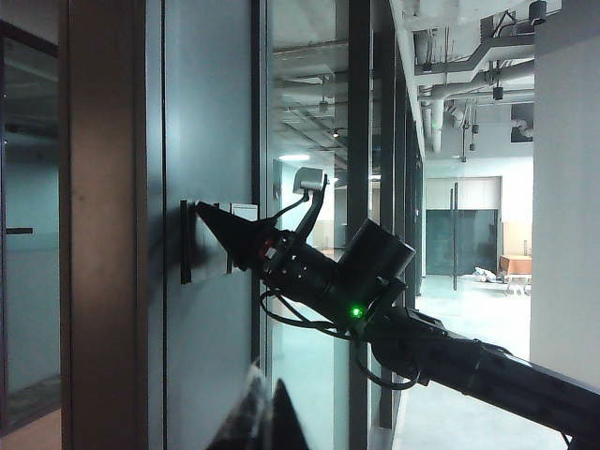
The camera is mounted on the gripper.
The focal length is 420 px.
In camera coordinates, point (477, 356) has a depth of 40.6cm.
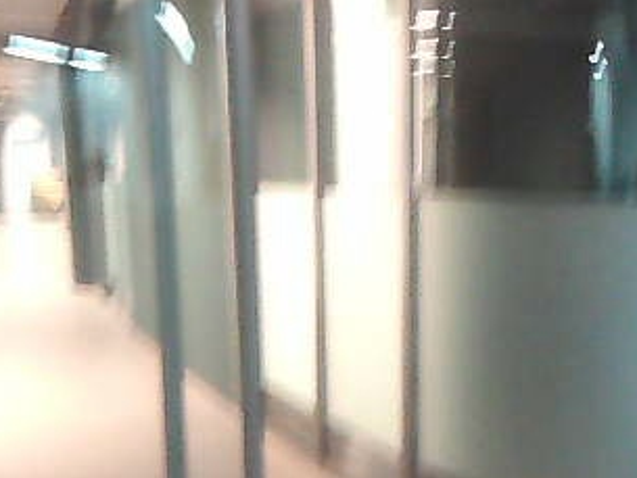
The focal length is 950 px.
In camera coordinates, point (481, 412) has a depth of 287.2cm.
